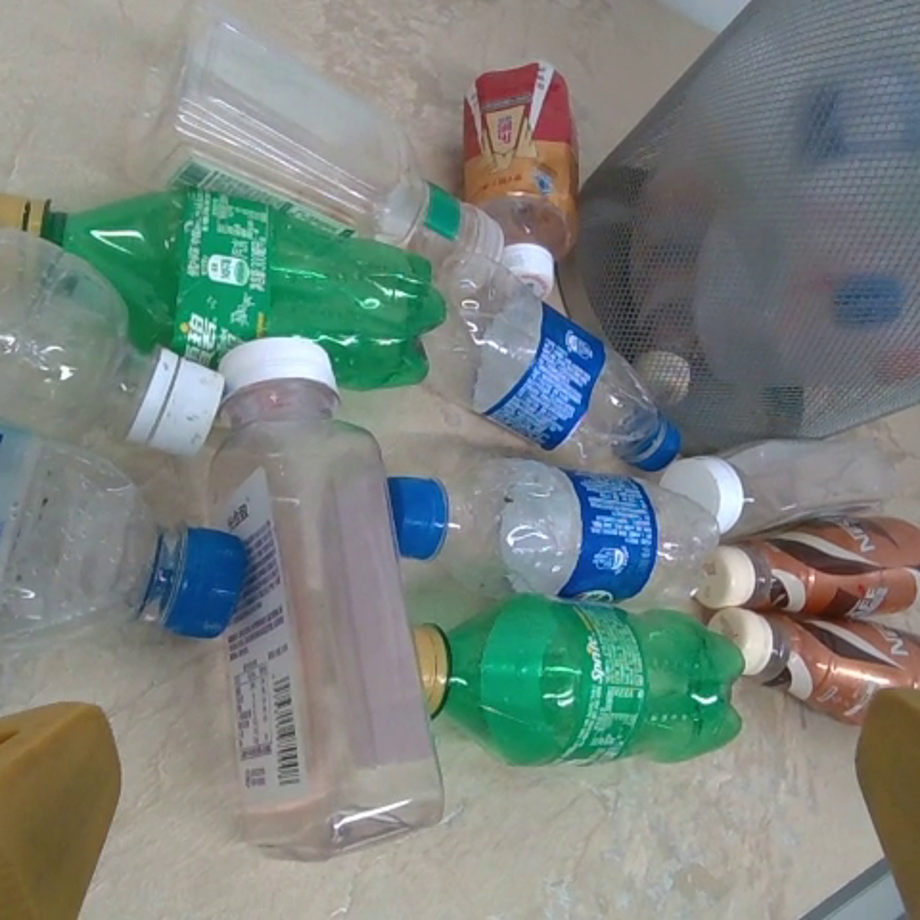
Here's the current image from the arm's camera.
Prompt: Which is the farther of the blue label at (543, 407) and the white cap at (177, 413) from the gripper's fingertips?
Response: The blue label

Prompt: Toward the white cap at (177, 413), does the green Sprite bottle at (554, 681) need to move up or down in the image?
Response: Up

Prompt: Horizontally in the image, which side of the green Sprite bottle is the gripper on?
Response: Left

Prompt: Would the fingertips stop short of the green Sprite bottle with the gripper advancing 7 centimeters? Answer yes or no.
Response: Yes

